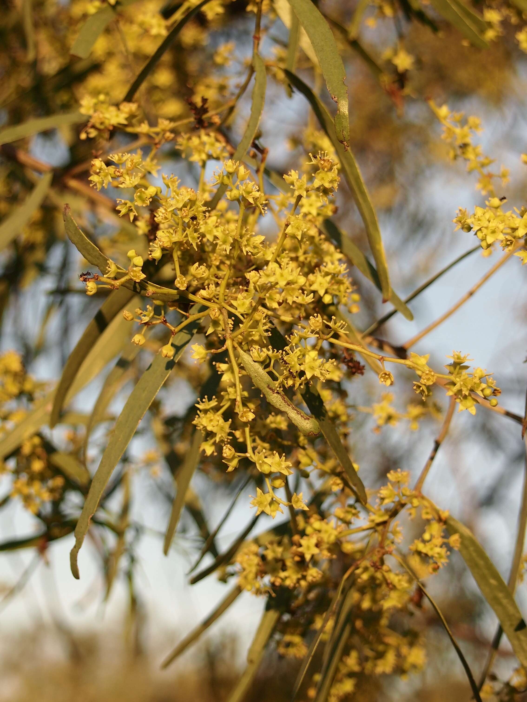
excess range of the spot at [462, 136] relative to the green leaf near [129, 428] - 6 centimeters
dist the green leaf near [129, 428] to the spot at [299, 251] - 6 centimeters
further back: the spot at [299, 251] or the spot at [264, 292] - The spot at [299, 251]
